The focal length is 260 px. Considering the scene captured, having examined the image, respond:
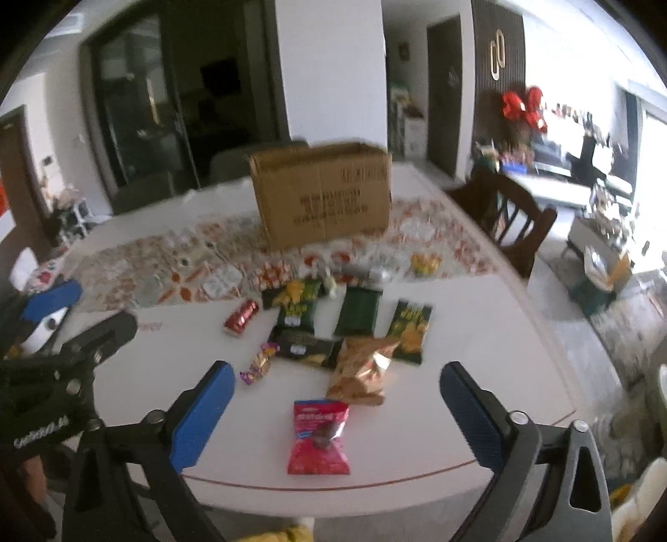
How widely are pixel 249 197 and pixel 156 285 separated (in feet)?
1.206

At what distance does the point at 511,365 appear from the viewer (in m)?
0.252

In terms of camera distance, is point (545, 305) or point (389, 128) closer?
point (545, 305)

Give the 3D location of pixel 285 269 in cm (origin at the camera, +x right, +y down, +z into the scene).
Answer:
(-8.4, -2.8, 41.0)

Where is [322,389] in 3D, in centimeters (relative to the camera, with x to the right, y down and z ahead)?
(-1.6, 10.9, 26.0)

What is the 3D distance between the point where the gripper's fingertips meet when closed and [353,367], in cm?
12.4

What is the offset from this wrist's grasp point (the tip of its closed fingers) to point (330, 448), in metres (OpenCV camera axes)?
(-0.008, 0.107, 0.068)

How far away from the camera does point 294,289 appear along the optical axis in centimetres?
34.8

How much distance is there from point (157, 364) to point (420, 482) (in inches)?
13.87

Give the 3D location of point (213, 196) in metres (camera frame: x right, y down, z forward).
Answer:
(-0.394, -0.287, 0.715)

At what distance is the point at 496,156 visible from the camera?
5.929ft

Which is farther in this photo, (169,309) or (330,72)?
(330,72)

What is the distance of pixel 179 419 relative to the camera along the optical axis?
0.213 feet

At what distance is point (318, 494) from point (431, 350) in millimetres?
202

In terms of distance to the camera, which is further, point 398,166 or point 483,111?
point 483,111

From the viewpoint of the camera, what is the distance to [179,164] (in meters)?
1.414

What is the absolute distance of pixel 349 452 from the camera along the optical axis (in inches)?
8.15

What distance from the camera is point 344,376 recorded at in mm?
242

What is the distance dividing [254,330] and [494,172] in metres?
0.753

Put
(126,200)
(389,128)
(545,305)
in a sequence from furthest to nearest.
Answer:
(389,128)
(545,305)
(126,200)

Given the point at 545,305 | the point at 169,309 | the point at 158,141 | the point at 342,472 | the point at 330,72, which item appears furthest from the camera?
the point at 158,141

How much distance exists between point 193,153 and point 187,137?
193 millimetres

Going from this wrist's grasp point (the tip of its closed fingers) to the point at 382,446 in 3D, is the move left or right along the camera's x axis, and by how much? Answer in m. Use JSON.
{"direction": "right", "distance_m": 0.041}

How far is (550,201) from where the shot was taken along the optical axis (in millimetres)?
2030

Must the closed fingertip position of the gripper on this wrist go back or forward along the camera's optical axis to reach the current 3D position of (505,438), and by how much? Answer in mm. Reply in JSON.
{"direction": "back", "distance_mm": 73}

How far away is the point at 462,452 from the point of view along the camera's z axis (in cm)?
19.1

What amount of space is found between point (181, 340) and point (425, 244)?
43.0 centimetres
